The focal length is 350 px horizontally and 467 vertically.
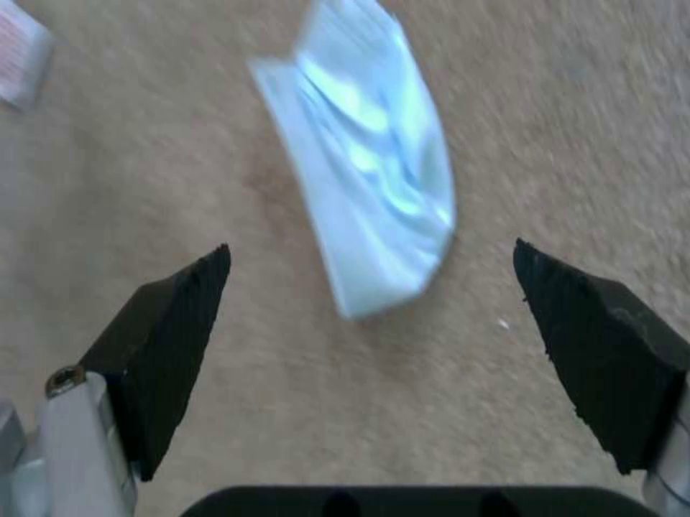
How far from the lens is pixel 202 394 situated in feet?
0.693

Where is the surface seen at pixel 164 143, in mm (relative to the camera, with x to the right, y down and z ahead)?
(-110, -53, 210)

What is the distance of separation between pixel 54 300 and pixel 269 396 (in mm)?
162

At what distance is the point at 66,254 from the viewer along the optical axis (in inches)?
9.08

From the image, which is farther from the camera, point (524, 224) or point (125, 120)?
point (125, 120)

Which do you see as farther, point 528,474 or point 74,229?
point 74,229

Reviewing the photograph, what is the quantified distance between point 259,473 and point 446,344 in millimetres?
122

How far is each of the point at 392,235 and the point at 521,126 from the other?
73mm

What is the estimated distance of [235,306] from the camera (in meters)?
0.203

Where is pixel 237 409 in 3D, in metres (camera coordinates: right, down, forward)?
(-0.064, 0.066, 0.206)

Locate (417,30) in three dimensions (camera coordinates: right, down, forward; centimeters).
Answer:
(3.6, -8.7, 17.5)

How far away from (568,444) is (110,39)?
31.0 centimetres

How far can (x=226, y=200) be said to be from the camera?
20.2 cm

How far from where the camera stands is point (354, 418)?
189 millimetres

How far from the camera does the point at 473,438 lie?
0.175 meters

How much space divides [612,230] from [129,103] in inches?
10.60

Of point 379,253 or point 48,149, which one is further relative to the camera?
point 48,149

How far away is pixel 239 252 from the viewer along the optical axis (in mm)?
202

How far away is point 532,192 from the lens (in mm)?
165

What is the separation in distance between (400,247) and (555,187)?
75 mm

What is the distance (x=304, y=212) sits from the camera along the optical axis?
0.191 m
